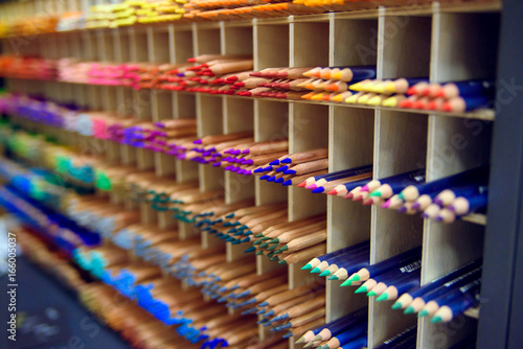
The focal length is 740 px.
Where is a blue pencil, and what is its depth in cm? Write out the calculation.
Location: (447, 183)
Edge pixels: (399, 195), (487, 172)
Span in the image = sqrt((487 - 399)^2 + (195 - 172)^2) = 91 px
Physical span ≈ 4.8 cm
Distance = focal length * physical span / span in the image = 740 * 4.8 / 91 = 39.0 cm
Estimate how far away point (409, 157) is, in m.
0.429
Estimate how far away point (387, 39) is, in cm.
40.1
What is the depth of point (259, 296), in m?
0.492
